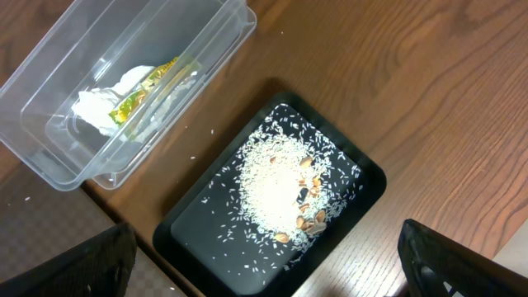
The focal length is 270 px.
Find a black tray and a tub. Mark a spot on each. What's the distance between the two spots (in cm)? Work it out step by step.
Black tray: pixel (199, 240), depth ≈ 37.9 cm
Tub: pixel (49, 108), depth ≈ 34.7 cm
Gap across the image ≈ 26.3 cm
Depth gap = 37.9 - 34.7 = 3.2 cm
Straight-line distance = sqrt(gap across the image^2 + depth gap^2) = sqrt(26.3^2 + 3.2^2) = 26.5 cm
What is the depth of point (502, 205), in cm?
36.9
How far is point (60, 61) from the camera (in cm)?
31.7
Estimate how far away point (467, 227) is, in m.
0.370
